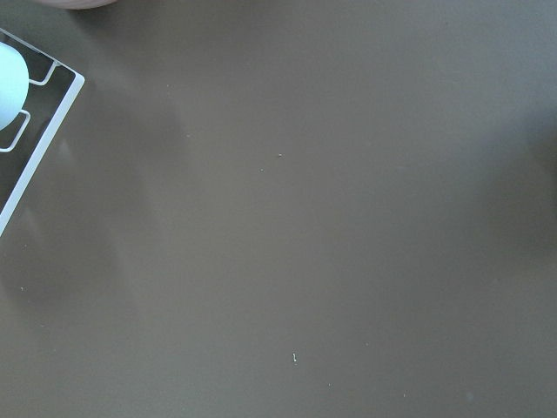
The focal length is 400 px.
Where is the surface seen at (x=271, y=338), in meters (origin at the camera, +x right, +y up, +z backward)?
(-0.007, -0.120, -0.383)

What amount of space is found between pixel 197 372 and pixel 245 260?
0.383ft

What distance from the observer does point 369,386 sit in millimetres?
378

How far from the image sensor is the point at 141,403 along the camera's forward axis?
0.391m

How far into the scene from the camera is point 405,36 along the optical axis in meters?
0.375

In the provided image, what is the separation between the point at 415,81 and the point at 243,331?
0.931 ft

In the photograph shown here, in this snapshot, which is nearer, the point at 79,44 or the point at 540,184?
the point at 540,184

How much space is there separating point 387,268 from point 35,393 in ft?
1.195

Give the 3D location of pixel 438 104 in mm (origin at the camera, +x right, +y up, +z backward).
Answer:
(147, 99, -373)

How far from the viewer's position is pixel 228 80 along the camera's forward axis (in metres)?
0.384

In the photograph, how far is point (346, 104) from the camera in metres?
0.378

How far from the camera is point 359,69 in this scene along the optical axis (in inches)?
14.86

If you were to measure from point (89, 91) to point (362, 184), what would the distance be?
27.7cm

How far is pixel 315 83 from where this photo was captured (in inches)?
14.95

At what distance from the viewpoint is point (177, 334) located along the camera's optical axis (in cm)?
38.8

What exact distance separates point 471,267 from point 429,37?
216mm

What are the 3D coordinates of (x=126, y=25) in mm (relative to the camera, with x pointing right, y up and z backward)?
(-147, 179, -390)

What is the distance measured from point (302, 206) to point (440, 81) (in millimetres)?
172

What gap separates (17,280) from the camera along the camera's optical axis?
15.64 inches
